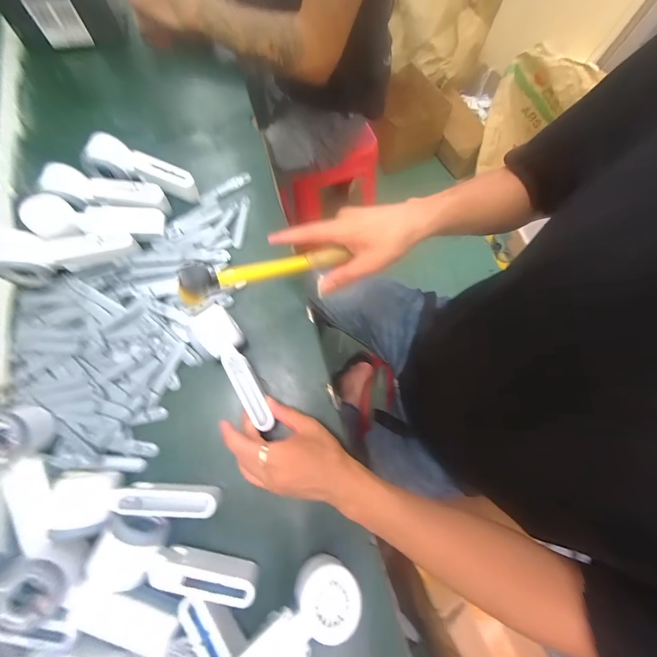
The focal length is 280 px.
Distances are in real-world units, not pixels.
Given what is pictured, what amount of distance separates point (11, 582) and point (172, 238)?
0.411m

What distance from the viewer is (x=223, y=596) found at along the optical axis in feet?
0.933

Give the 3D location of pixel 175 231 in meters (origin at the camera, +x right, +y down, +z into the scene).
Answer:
(-0.238, -0.151, 0.437)

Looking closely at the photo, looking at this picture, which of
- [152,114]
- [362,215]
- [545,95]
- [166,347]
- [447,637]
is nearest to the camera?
[362,215]

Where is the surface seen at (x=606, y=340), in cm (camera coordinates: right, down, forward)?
(48.1, 2.1, 48.6)

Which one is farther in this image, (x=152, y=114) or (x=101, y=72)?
(x=152, y=114)

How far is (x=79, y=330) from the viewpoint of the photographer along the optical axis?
1.218ft

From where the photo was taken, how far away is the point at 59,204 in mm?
397

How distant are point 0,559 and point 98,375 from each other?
0.204 metres

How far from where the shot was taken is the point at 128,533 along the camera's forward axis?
287mm

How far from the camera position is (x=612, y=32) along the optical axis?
36.35 inches

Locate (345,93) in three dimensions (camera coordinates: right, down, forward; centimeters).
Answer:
(4.6, -63.5, 76.0)

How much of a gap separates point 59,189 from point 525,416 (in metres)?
0.805

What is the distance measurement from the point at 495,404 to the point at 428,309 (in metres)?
0.225

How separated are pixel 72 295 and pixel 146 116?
0.558 m

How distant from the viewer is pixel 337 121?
0.709 meters

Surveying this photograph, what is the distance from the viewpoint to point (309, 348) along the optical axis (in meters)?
0.400

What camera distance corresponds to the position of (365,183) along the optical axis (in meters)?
1.434

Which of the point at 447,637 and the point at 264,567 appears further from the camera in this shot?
the point at 447,637

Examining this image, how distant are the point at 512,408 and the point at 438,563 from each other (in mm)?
324

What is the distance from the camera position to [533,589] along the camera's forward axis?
25.0cm

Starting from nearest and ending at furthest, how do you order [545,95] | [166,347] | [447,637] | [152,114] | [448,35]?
[166,347]
[447,637]
[152,114]
[545,95]
[448,35]

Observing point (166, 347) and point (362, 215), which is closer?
point (362, 215)
